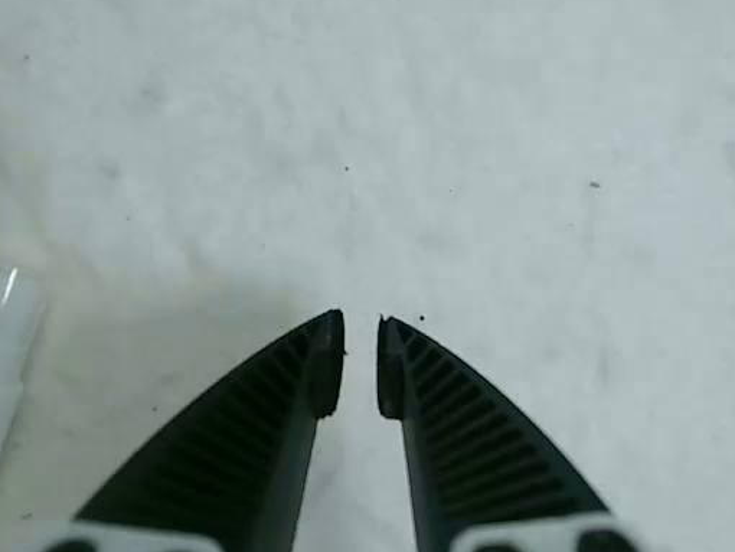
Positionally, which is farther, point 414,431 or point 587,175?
point 587,175

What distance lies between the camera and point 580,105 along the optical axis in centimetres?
15.9

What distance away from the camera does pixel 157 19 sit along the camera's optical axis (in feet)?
0.515

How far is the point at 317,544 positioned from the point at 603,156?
4.54 inches

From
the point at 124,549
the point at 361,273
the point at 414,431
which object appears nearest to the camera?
the point at 124,549

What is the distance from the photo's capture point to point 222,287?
155 mm

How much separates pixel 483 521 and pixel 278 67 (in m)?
0.116

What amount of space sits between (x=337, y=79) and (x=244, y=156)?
29 millimetres

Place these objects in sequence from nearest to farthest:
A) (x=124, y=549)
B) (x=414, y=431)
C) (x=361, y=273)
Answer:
(x=124, y=549)
(x=414, y=431)
(x=361, y=273)

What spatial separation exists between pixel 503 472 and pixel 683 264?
93 mm

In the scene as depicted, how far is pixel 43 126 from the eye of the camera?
15.5cm

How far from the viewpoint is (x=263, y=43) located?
158mm

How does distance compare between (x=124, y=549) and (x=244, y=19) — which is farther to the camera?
(x=244, y=19)

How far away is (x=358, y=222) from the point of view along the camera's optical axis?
0.156m

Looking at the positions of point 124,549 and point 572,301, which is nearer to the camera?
point 124,549

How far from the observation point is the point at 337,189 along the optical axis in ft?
0.514

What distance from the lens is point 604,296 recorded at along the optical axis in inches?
6.19

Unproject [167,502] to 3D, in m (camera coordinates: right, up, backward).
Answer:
(-0.026, -0.029, -0.087)

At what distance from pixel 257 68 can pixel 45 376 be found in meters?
0.087

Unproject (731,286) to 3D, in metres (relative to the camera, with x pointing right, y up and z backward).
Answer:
(0.090, -0.003, -0.158)

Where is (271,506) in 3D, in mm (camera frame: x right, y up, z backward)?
(-13, -32, -91)

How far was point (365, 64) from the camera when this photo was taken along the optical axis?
0.158m

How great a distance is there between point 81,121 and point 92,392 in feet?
0.207
